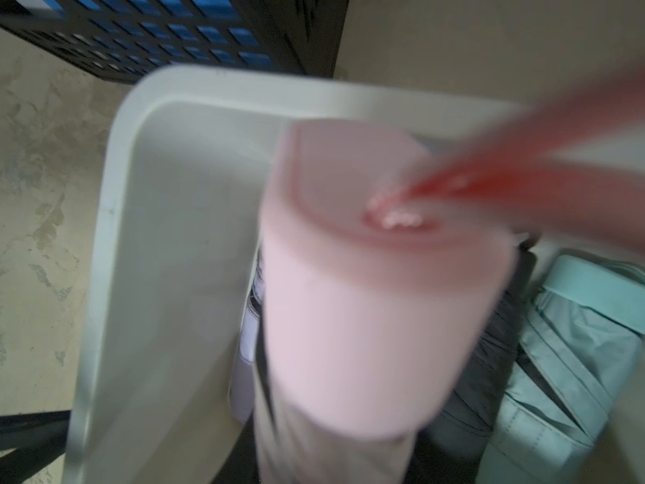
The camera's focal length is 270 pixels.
Q1. how far between the point at 137,192 and the point at 55,151
Answer in cm. No need to be exact.
A1. 31

Q2. What distance separates the point at 123,114 from the point at 413,106 in cm? No need to be exact.
A2. 11

Q3. What margin of depth does the point at 7,103 have over the point at 413,106 in cm? No need to be exact.
A3. 25

Q4. Determine whether the point at 137,192 is located at a distance greater than 6 cm from the camera. (yes/no)
A4. yes

Q5. which is nearer, the point at 123,114 or the point at 109,98
A5. point at 123,114

Q6. How far is it from the point at 7,103 over to the point at 56,277 in cm? No need to be exact.
A6. 21

Q7. In this picture, how far from the camera is the point at 56,277 in cm? No need to be exact.
A7. 32

